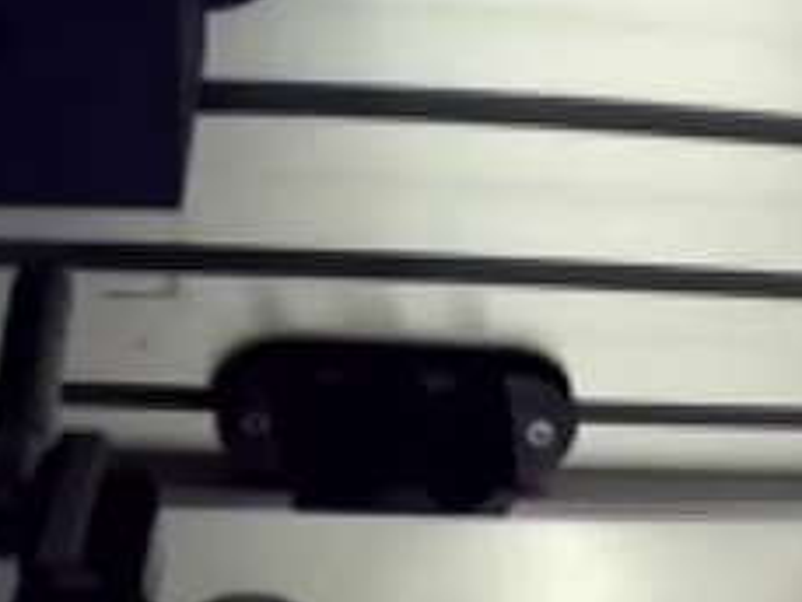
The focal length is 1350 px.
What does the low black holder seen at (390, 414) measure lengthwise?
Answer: About 0.104 metres.
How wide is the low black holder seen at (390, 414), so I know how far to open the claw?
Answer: About 0.047 metres.
